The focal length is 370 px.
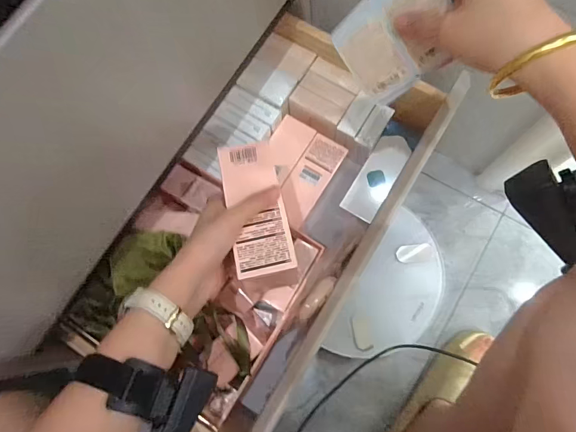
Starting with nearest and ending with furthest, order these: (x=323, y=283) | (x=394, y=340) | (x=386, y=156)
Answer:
(x=323, y=283), (x=386, y=156), (x=394, y=340)

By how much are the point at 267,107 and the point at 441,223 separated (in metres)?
0.37

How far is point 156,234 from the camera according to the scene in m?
0.46

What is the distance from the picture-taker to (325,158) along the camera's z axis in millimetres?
548

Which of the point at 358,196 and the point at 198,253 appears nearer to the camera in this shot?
the point at 198,253

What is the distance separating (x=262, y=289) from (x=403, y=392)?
0.32 meters

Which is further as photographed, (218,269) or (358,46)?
(218,269)

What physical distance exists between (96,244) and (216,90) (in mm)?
210

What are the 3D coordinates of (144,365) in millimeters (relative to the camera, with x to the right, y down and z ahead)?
(-107, 112, 282)

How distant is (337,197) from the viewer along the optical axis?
1.927ft

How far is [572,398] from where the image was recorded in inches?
10.04

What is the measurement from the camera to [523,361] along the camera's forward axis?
308 millimetres

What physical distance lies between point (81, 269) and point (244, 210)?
0.563 ft

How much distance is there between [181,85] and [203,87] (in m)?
0.03

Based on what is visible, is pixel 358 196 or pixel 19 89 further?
pixel 358 196

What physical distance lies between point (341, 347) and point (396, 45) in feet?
1.59

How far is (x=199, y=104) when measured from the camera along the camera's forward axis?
1.375ft

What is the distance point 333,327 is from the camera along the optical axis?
0.63m

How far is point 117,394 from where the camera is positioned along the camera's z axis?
0.27m

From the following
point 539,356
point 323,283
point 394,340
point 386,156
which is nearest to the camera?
point 539,356

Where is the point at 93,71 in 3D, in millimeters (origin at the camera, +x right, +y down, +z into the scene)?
(-148, -110, 293)

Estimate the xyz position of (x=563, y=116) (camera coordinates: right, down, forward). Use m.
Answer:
(0.159, -0.058, 0.207)

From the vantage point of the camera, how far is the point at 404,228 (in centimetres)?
63.5
